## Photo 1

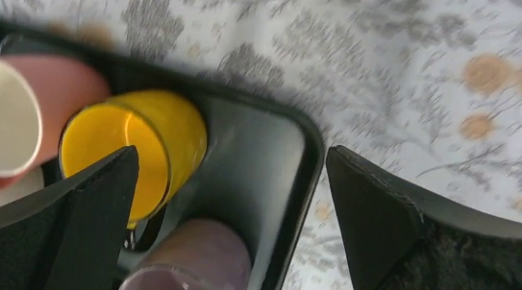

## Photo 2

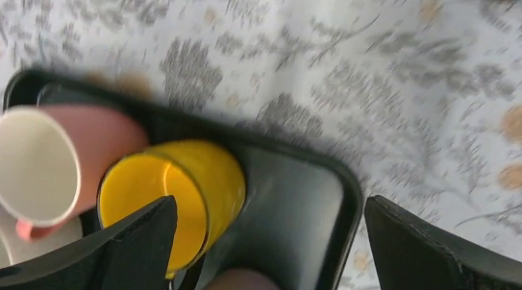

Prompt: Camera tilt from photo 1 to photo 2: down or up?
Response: Up

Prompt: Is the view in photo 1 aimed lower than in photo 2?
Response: Yes

